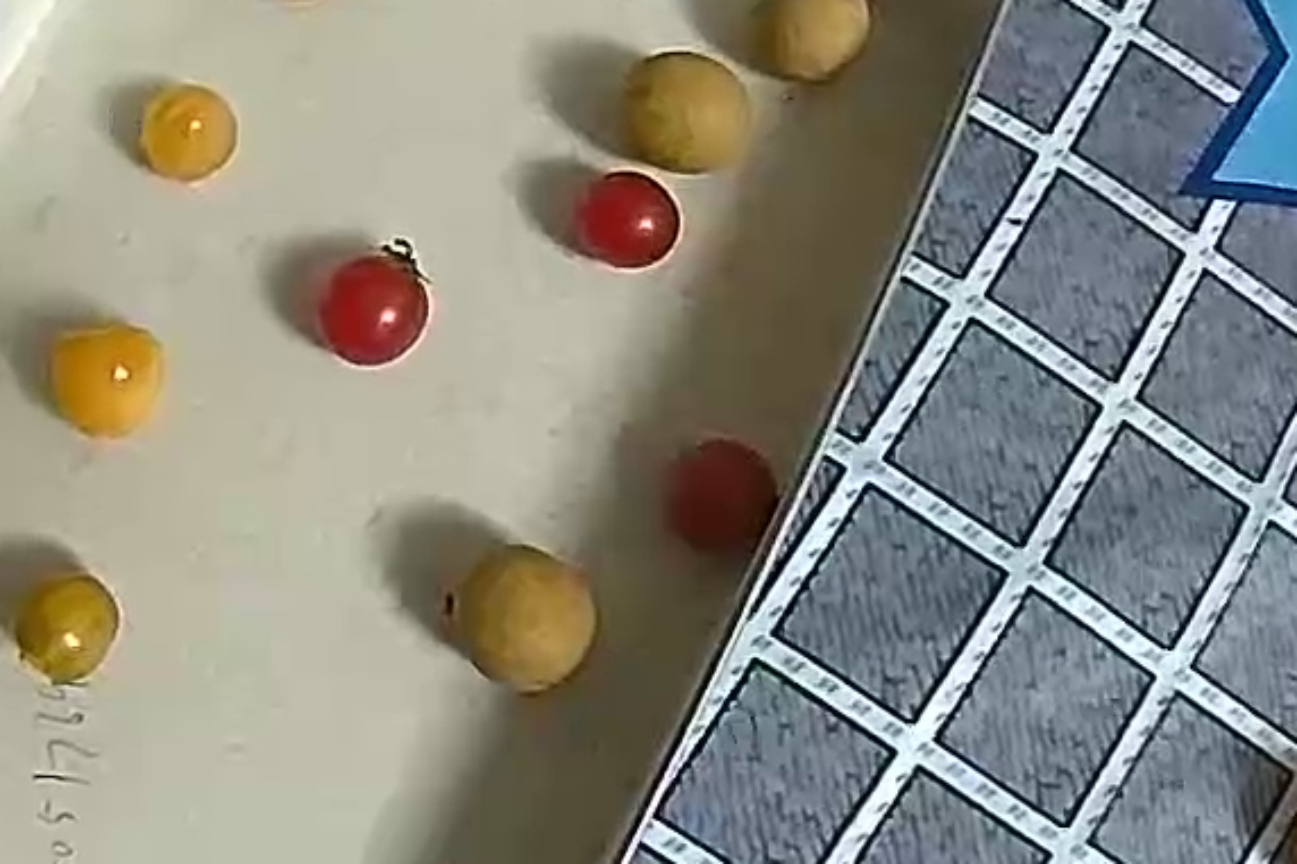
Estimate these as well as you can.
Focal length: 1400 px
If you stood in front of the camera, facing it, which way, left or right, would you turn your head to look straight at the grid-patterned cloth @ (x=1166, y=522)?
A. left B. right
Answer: A
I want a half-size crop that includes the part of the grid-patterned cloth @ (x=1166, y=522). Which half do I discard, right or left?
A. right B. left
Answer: B
